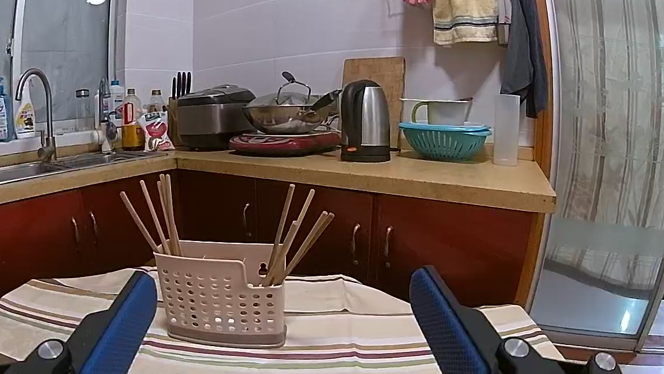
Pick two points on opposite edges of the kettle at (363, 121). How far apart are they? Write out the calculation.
Real size ≈ 14.9 cm
Edge pixels: (339, 121), (390, 121)
Size in the image = 390 - 339 = 51 px
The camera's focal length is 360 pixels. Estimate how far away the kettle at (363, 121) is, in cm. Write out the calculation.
Distance = focal length · real size / size in the image = 360 · 14.9 / 51 = 105.2 cm
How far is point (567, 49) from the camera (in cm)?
102.9
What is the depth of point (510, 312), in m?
0.512
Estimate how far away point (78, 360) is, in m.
0.070
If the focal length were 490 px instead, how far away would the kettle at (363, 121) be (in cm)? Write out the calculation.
Distance = focal length · real size / size in the image = 490 · 14.9 / 51 = 143.2 cm
